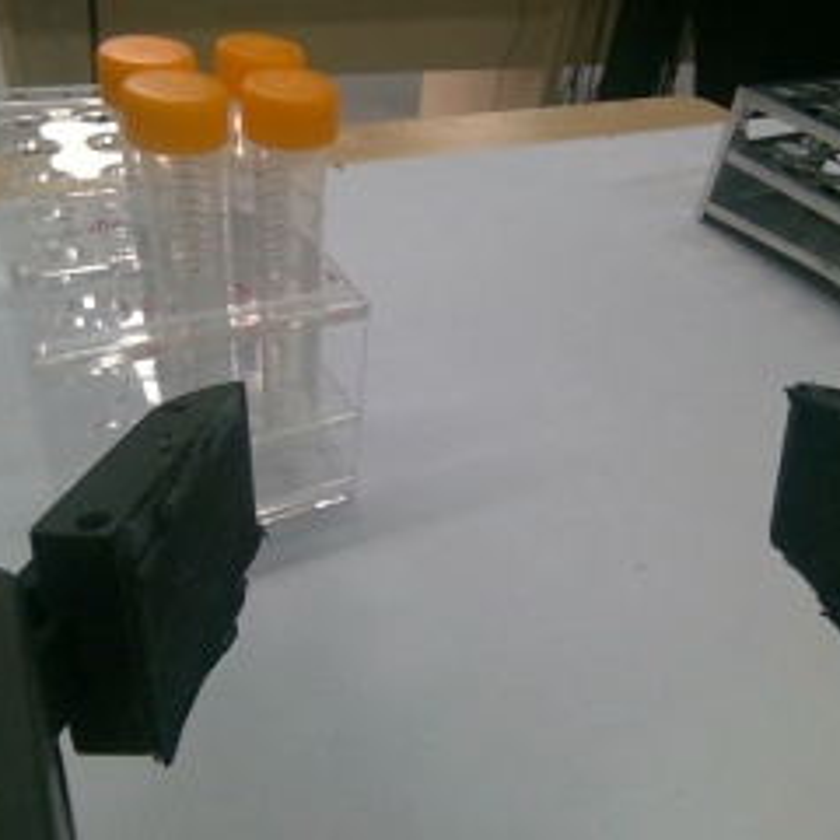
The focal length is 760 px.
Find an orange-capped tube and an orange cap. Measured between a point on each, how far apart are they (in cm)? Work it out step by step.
Orange-capped tube: pixel (131, 54), depth ≈ 16.4 cm
Orange cap: pixel (173, 96), depth ≈ 15.0 cm
Difference in the image plane ≈ 2.1 cm
Depth difference = 16.4 − 15.0 = 1.4 cm
Total distance = √(difference in the image plane² + depth difference²) = √(2.1² + 1.4²) = 2.5 cm
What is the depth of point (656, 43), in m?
1.421
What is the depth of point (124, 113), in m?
0.153
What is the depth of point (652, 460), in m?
0.269
